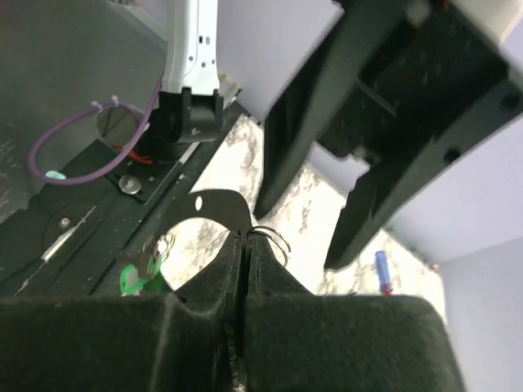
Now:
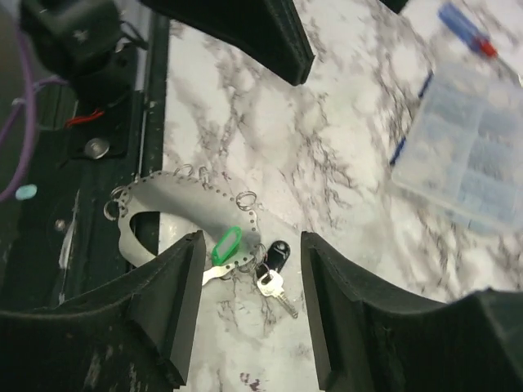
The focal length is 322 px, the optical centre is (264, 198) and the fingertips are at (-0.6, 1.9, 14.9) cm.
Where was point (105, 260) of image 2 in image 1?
[79, 274]
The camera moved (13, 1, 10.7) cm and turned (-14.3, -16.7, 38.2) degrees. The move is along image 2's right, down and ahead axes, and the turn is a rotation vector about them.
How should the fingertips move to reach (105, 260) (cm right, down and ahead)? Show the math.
Match in image 1: (79, 274)
Lens distortion: small
With the camera's turn undone = (79, 274) rotated by (14.3, 16.7, -38.2) degrees = (238, 250)
Parallax in x = 238 - 105 = 133 px
Pixels from centre = 238 - 264 = -26 px
Depth = (focal length * move right - pixels from centre * move ahead) / parallax = (322 * 13 - (-26) * 10.7) / 133 = (4186 - (-278.2)) / 133 = 4464.2 / 133 = 33.6 cm
Right of the camera ~ -16.8 cm
Down from the camera ~ 6.5 cm
From the fingertips = (right, down, depth) - fingertips = (-16.8, 6.5, 33.6) - (-0.6, 1.9, 14.9) = (-16.2, 4.6, 18.7) cm
Between the fingers? no
